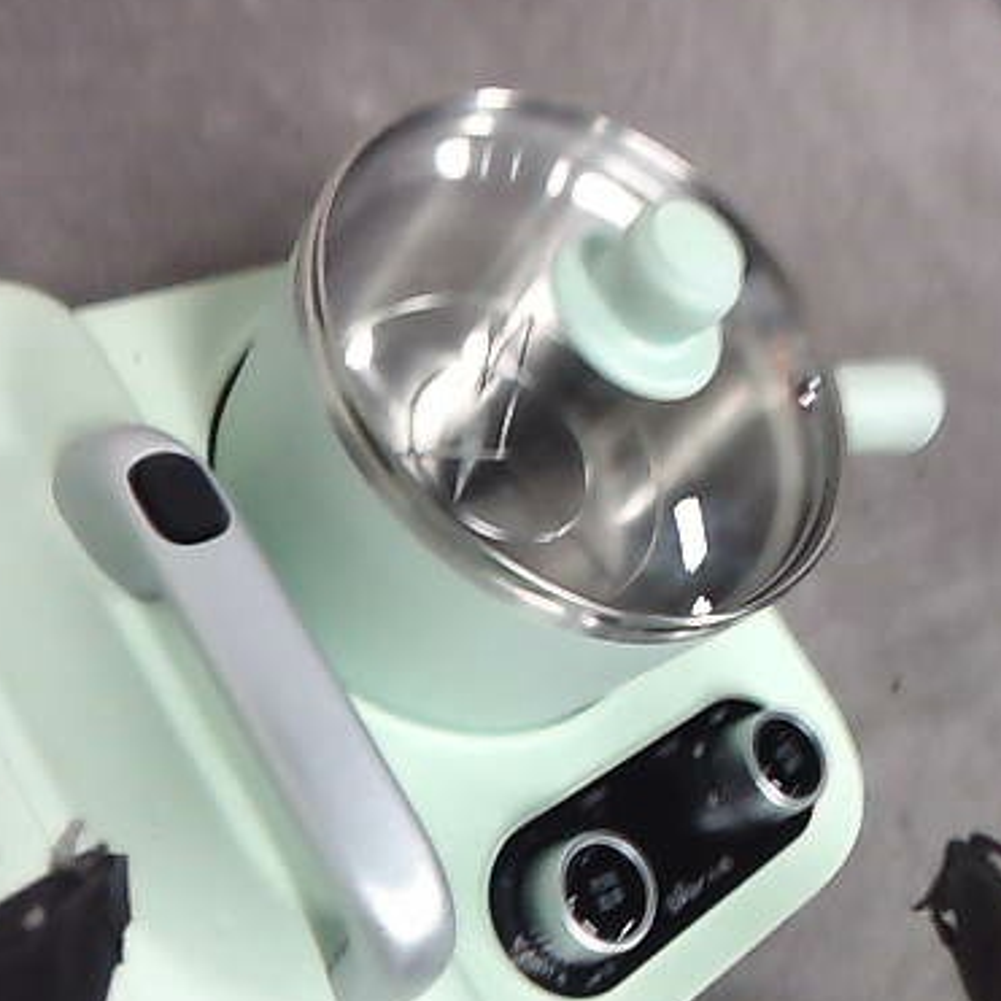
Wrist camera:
Q1. Toward the handle at <149, 511> in the image: is the lid knob at <646, 290> moved up or down?
A1. down

Q2. Look at the lid knob at <646, 290>: is the handle at <149, 511> to its left or its right in the photo?
A2. left

Q3. Would the lid knob at <646, 290> turn out too wide for fingers spreading to 2 cm?
A3. yes

